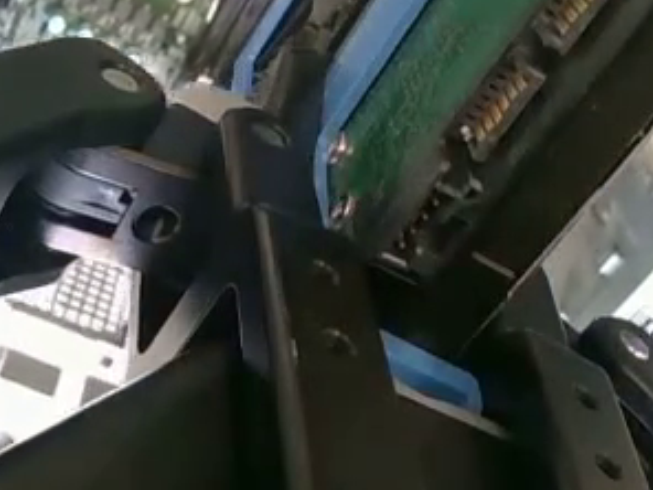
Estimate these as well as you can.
How far away does pixel (x=243, y=325) sit from the point where this was shot? Reply in plain English. I'd estimate 0.086 m.
Could you estimate how far pixel (x=100, y=195) is from the camera? Reply in plain English. Close to 0.100 m.
From the camera's point of view, how much farther is pixel (x=71, y=34) than pixel (x=305, y=144)? Reply in plain English. Close to 0.330 m.
the depth at pixel (x=429, y=193)? Reply in plain English. It's 0.102 m away.
Which one is closer to the lens, pixel (x=73, y=9) or pixel (x=583, y=124), in this image? Reply in plain English. Pixel (x=583, y=124) is in front.
how far pixel (x=100, y=195) from pixel (x=305, y=144)
Reply in plain English. ~0.030 m
